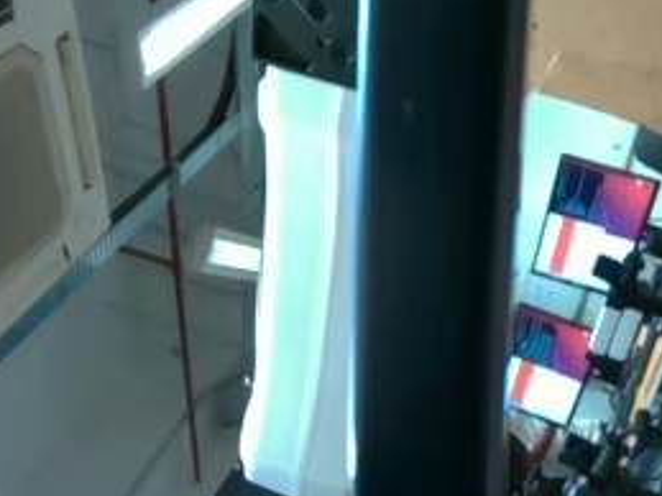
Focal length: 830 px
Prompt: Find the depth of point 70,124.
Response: 338.2 centimeters

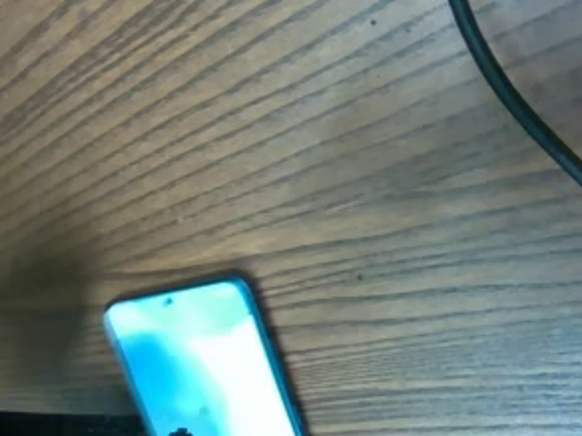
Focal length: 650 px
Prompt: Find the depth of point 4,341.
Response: 32.0 centimeters

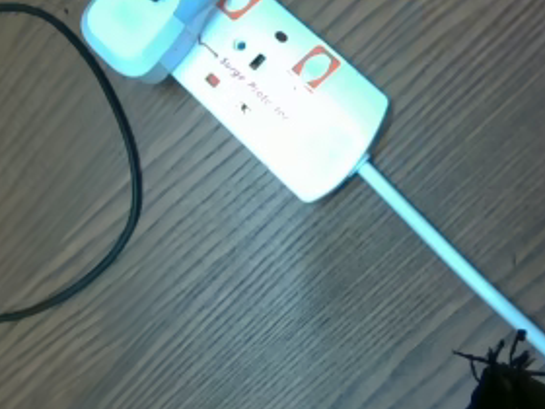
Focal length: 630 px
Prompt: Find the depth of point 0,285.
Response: 36.9 centimeters

